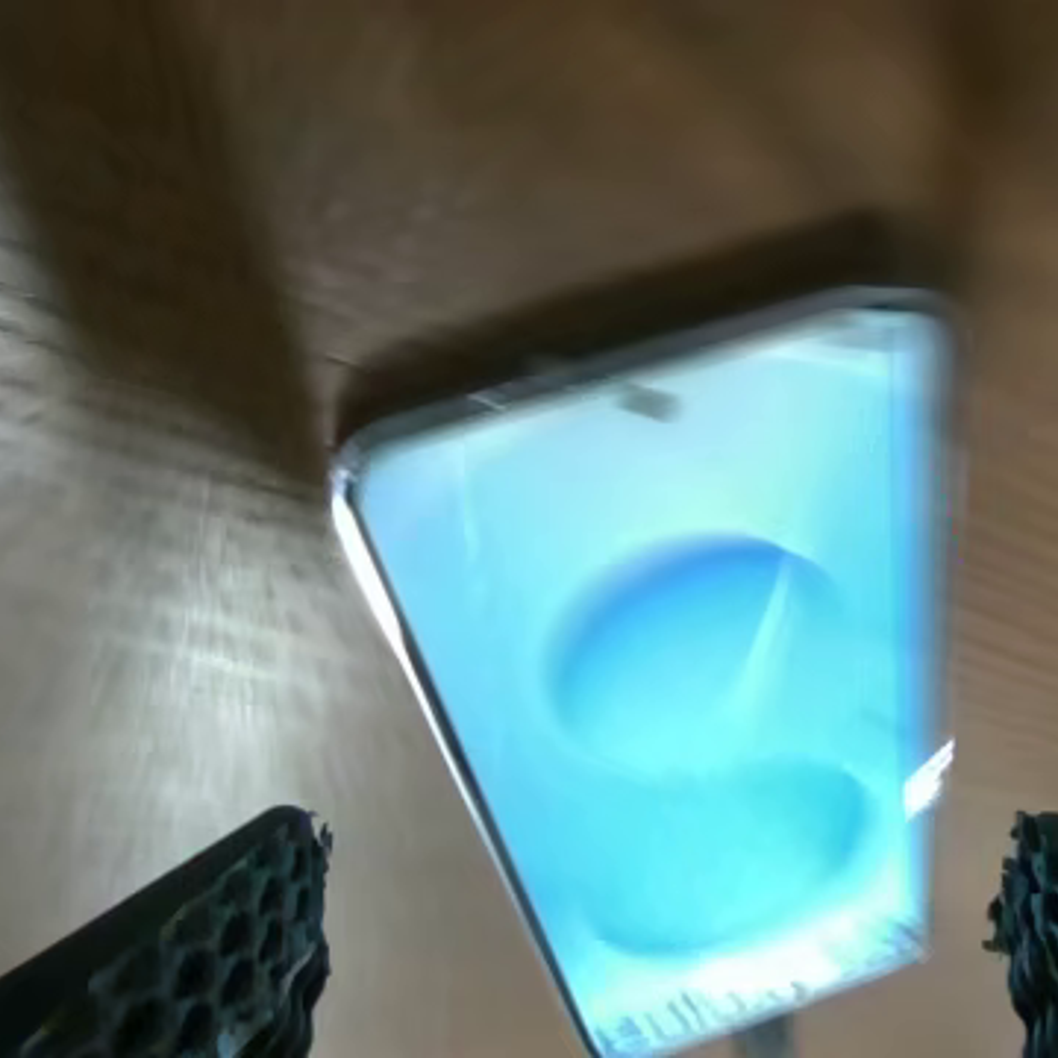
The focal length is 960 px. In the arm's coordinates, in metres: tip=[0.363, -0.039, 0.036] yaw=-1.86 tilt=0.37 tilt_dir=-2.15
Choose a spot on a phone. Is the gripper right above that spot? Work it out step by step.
Phone: at (642, 524)
Spot straight below the gripper: (550, 638)
Offset right in the picture ≈ 0.013 m
Offset up in the picture ≈ 0.015 m
Picture right, in the arm's axes = (cos(yaw), sin(yaw)) = (cos(-1.86), sin(-1.86)) = (-0.285, -0.958)
Picture up, in the arm's axes = (-sin(yaw), cos(yaw)) = (0.958, -0.285)
Move = offset right × picture right + offset up × picture up = 0.013 × (-0.285, -0.958) + 0.015 × (0.958, -0.285) = (0.011, -0.017) m
Target = tip + move = (0.363, -0.039) + (0.011, -0.017) = (0.374, -0.056) m
Distance to move = √(0.011² + (-0.017)²) = 0.02025 m
Lined up (within 0.02 m)? 0.02025 ≥ 0.02, so no
